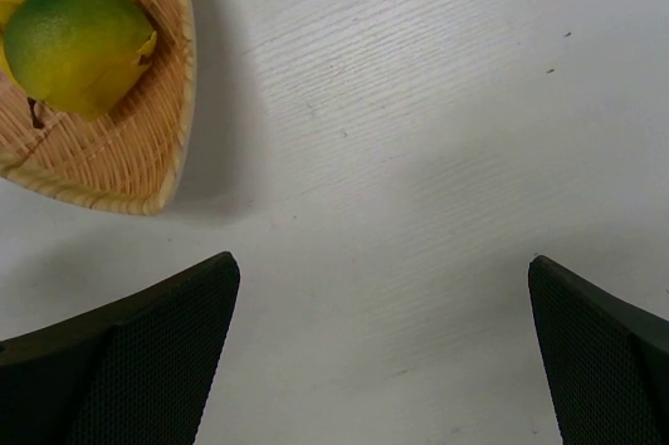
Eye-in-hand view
> How far are the pincers' tips from the woven orange-tan fruit bowl located at (116, 164) (inches)?
Around 9.0 inches
> Is the yellow fruit located at (79, 42) rightward of where the gripper currently is?
No
> how far forward must the claw go to be level with the yellow fruit located at (79, 42)
(in inches)
Around 5.7 inches
